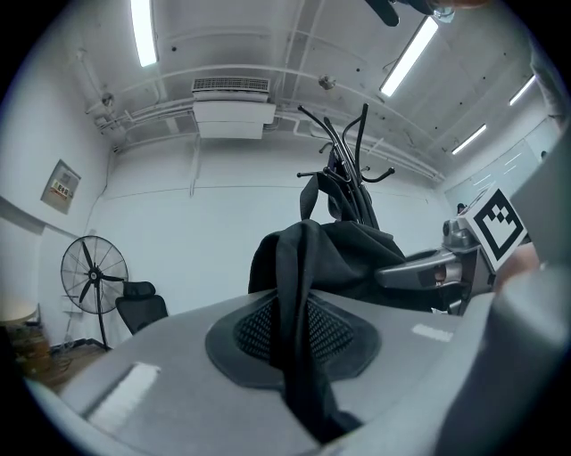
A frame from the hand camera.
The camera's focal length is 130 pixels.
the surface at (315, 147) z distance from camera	2.0 meters.
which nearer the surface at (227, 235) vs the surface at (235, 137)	The surface at (227, 235).
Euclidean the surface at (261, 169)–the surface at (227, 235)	0.9 meters.
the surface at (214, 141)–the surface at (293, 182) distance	1.3 meters.
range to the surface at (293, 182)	1.7 meters.
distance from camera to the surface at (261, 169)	1.7 meters.
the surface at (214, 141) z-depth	1.6 meters.
